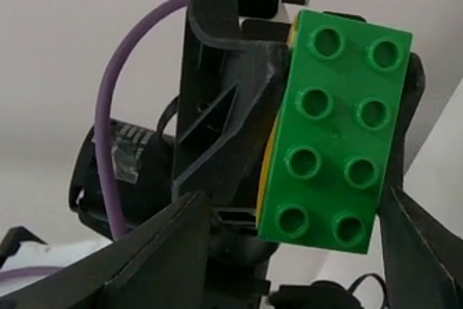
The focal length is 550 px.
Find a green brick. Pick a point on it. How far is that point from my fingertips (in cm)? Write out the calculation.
Where the fingertips would meet: at (294, 199), depth ≈ 14.9 cm
Green brick: at (333, 132), depth ≈ 14.1 cm
Forward = object depth - fingertip depth = 14.1 - 14.9 = -0.8 cm
Right of the fingertips ≈ 1.0 cm
Down from the fingertips ≈ -1.8 cm
Straight-line distance = √(forward² + right² + down²) = √((-0.8)² + 1.0² + (-1.8)²) = 2.2 cm
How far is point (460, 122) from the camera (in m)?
0.614
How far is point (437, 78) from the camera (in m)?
0.725
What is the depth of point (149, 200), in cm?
28.8
